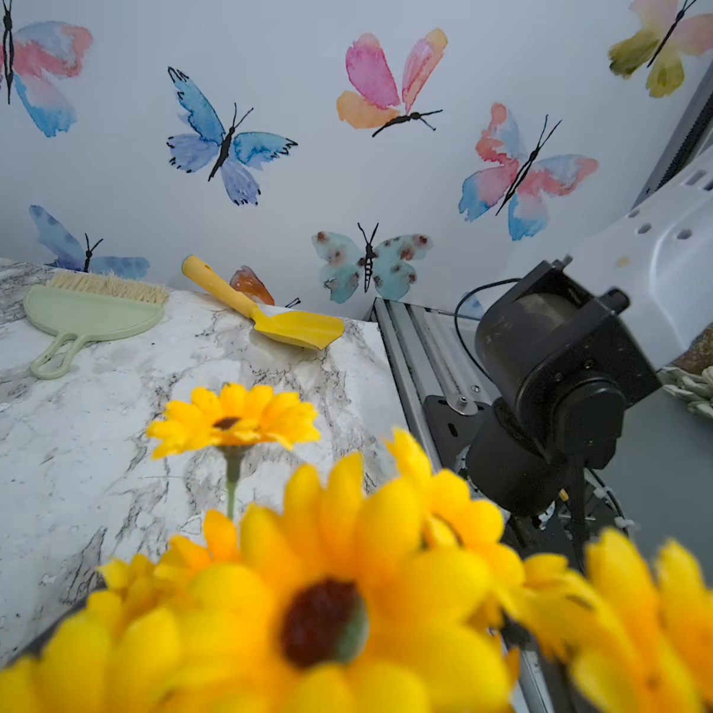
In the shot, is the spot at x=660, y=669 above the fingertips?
No.
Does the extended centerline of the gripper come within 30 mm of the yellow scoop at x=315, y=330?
no
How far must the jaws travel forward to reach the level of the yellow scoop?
334 mm.
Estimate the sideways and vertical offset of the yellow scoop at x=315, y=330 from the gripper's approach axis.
Left: 8 mm / down: 76 mm.
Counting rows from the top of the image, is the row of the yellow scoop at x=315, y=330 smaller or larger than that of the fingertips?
Smaller.
